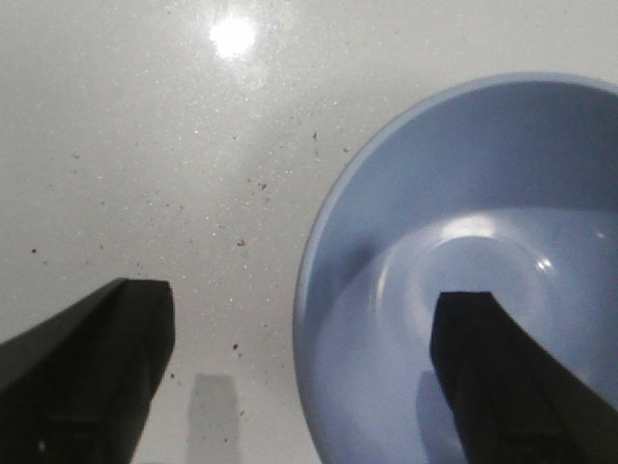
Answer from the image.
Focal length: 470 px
Prompt: Estimate the distance from the camera to the point at [597, 252].
Response: About 6.6 inches

Prompt: what depth is the point at [438, 128] at
Response: About 5.6 inches

Prompt: Measure how far the point at [55, 127] and the point at [234, 172] are from each other.
Response: About 2.8 inches

Prompt: Tell me how far into the scene the point at [357, 25] sits, measured from the camera.
Response: About 7.7 inches

Prompt: Looking at this photo, would you say the point at [497, 248] is nearer to the camera than the point at [25, 334]?
Response: No

Prompt: i need the depth for the point at [234, 172]
Response: About 7.3 inches

Prompt: How far from the camera would you say the point at [55, 127] is?
Response: About 7.3 inches

